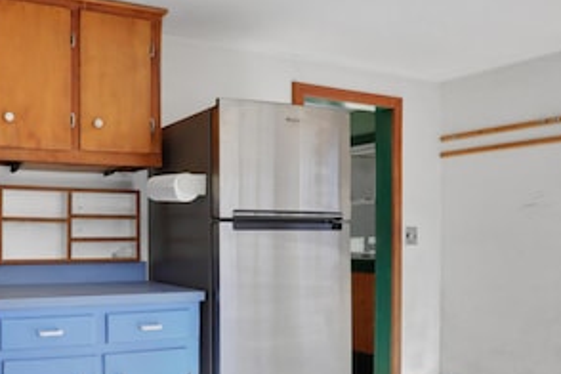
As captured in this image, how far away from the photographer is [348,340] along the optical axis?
3.13m

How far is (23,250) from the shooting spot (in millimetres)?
2878

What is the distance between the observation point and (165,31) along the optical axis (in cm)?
347

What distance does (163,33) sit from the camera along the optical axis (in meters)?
3.50

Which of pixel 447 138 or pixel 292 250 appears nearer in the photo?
pixel 292 250

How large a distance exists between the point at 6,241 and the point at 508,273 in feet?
10.8

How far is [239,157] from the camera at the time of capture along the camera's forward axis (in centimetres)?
282

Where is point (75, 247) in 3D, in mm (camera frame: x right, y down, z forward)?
(-1070, 310, 3040)

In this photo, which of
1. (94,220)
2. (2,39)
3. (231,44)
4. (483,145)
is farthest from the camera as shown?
(483,145)

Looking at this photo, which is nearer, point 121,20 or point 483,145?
point 121,20

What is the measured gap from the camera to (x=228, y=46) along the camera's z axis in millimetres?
3794

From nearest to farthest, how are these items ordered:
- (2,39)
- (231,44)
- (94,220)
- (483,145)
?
(2,39), (94,220), (231,44), (483,145)

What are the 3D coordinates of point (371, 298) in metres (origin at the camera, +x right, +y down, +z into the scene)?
(0.76, 0.98, 5.45)

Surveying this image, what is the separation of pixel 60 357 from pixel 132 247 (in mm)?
977

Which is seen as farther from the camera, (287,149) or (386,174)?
(386,174)

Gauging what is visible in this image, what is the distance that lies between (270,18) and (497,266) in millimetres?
2369

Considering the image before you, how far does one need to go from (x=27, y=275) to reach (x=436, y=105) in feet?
10.8

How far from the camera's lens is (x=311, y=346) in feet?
9.78

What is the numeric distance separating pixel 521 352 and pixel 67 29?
3.49 m

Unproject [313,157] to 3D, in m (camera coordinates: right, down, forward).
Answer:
(0.14, -0.14, 3.05)

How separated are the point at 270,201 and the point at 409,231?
1999mm

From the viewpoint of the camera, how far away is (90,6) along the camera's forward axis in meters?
2.90

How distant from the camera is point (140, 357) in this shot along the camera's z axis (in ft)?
8.43
